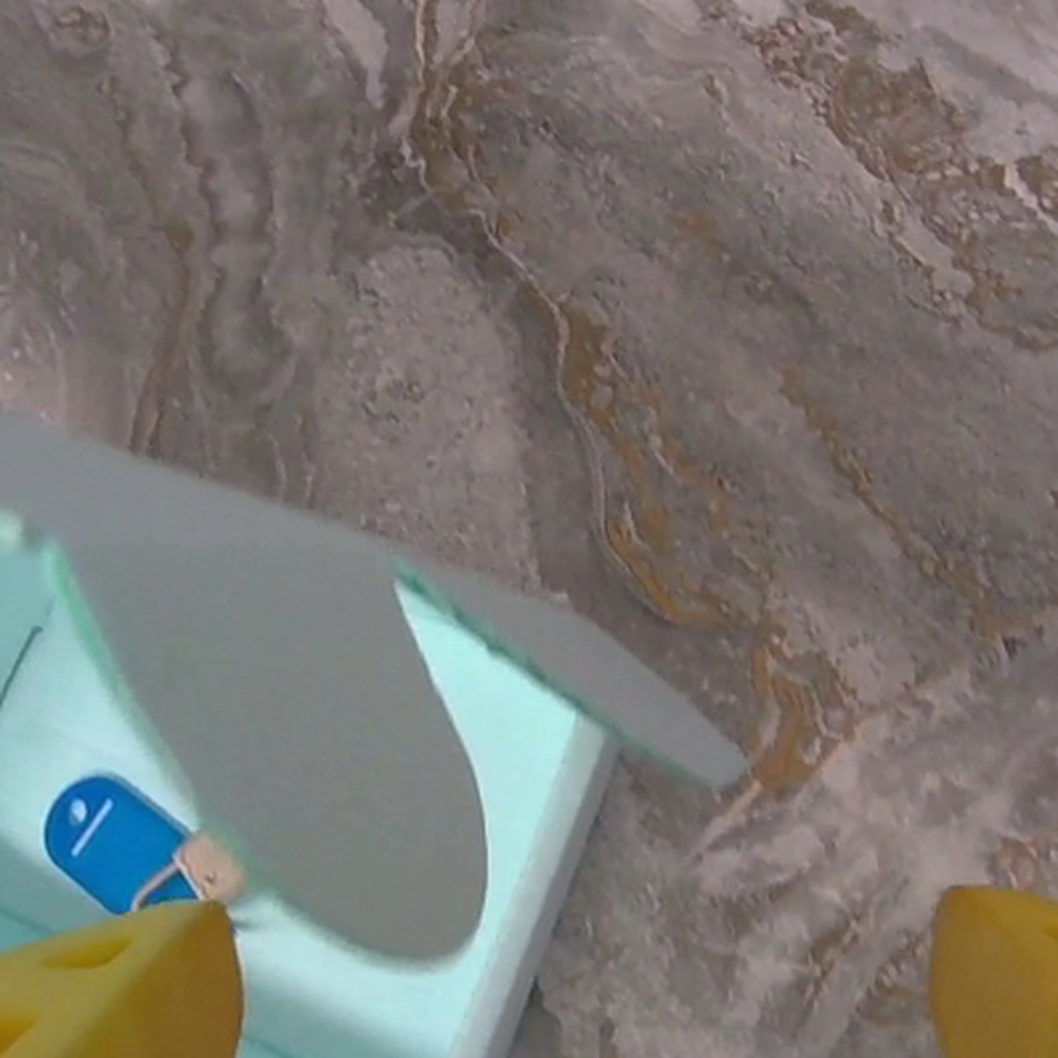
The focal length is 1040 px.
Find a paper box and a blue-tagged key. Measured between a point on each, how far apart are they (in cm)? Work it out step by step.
Paper box: pixel (25, 658), depth: about 25.4 cm
Blue-tagged key: pixel (112, 841), depth: about 23.5 cm
Gap in the image plane: about 5.0 cm
Depth gap = 25.4 - 23.5 = 1.9 cm
Straight-line distance = sqrt(gap in the image plane^2 + depth gap^2) = sqrt(5.0^2 + 1.9^2) = 5.3 cm
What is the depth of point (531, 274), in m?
0.256
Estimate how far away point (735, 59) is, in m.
0.261
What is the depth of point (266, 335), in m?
0.267
